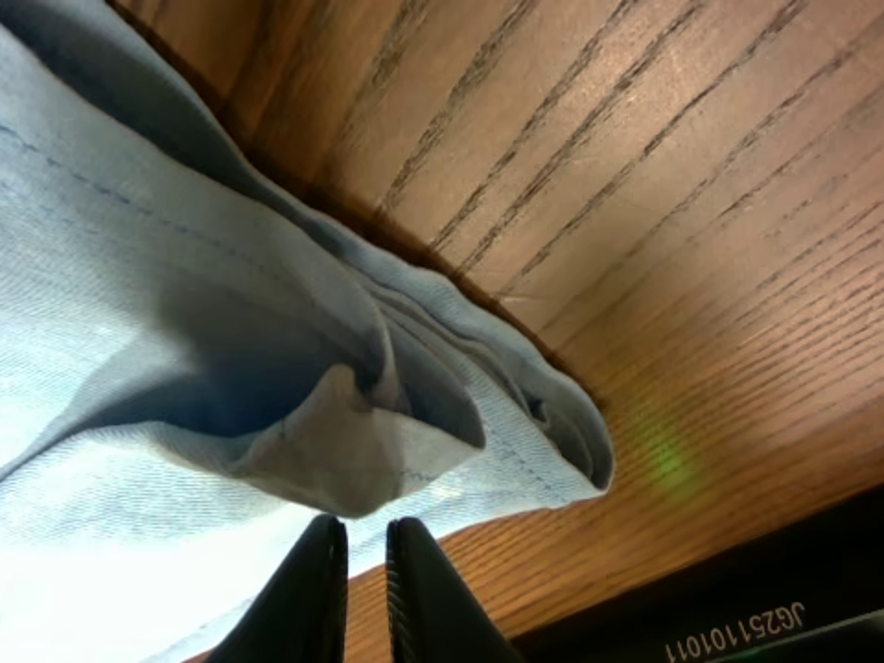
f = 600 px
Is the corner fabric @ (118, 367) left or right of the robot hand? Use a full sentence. Relative to my fingers, the corner fabric @ (118, 367) is on my left.
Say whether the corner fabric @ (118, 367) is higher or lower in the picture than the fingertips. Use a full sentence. In the picture, the corner fabric @ (118, 367) appears higher than the fingertips.
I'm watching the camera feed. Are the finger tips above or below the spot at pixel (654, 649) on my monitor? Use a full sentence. The finger tips appear above the spot at pixel (654, 649) in the photo.
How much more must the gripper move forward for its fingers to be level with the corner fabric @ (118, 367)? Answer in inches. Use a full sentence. For the fingertips to be even with the corner fabric @ (118, 367), the arm must advance 1.1 in.
